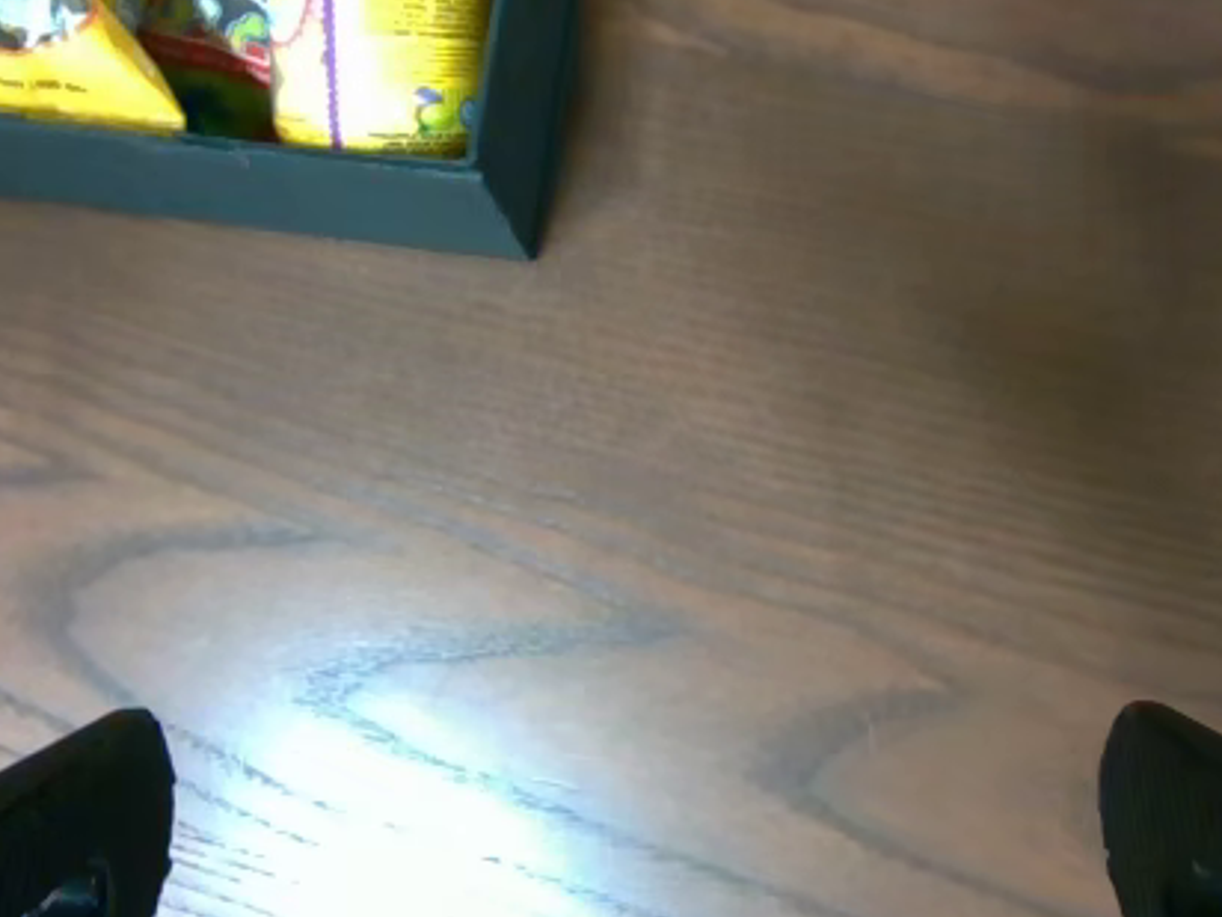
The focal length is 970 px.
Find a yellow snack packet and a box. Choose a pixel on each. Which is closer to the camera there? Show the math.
Yellow snack packet: at (378, 13), depth ≈ 22.6 cm
Box: at (449, 206), depth ≈ 25.4 cm
Compare the depths: 22.6 < 25.4
Closer to the camera: yellow snack packet
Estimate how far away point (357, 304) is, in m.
0.305
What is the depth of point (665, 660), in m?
0.286
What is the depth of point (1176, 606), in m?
0.278
